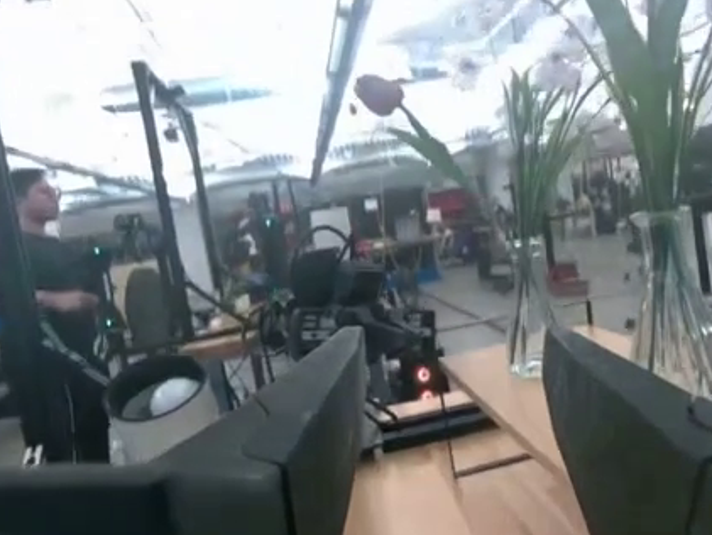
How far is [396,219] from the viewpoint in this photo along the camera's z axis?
452.9 cm

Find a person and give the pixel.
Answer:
(44,300)

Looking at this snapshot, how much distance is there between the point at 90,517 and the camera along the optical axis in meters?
0.035

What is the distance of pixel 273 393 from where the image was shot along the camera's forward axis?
2.98 inches

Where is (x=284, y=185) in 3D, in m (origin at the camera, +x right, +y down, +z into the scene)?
(-0.549, -0.651, 4.376)

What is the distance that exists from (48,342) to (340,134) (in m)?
3.884

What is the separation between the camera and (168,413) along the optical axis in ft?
1.858

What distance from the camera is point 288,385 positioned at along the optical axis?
78 millimetres

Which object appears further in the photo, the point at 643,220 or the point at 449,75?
the point at 449,75

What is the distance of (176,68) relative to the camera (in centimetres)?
418.7

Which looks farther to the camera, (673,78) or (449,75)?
(449,75)

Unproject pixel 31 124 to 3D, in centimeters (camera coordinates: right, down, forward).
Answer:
(-226.7, -100.6, 402.0)

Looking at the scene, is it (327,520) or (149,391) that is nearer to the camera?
(327,520)

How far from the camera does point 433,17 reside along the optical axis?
12.819 feet

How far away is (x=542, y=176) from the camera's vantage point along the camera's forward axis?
498 mm

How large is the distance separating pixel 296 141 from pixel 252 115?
37.9 cm

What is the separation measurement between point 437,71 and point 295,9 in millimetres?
1110

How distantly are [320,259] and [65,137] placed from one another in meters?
4.101
